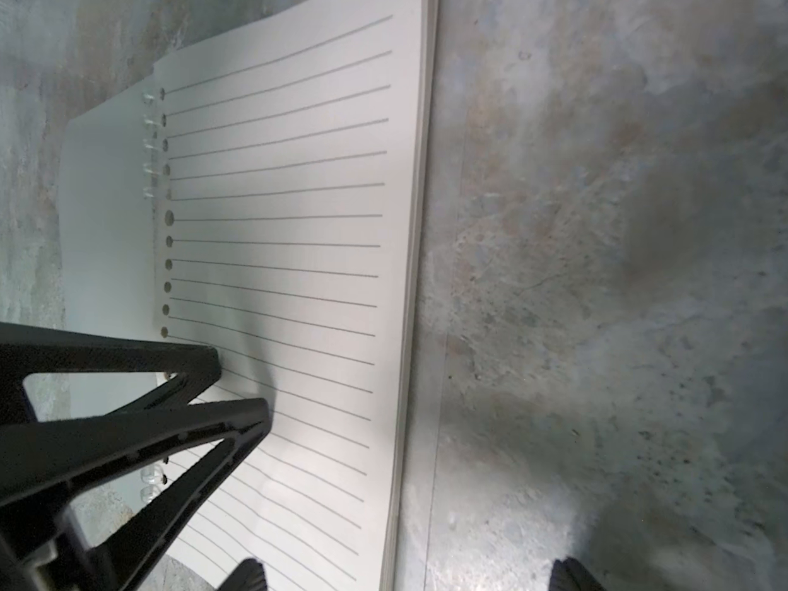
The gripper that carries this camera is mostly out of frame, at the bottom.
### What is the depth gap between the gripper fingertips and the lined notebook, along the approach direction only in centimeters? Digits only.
10.9

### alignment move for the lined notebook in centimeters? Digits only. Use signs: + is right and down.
(-4.0, -9.1)

